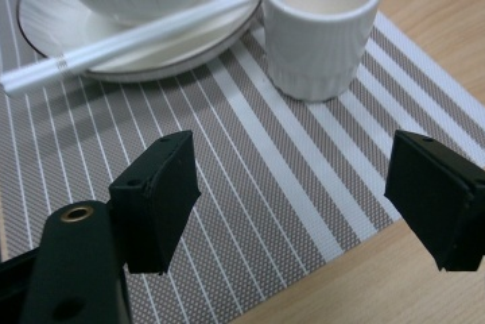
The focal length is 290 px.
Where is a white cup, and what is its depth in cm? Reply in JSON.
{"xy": [317, 30], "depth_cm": 14.6}
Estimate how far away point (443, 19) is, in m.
0.240
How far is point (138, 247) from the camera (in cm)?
7.6
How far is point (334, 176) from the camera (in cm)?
17.8
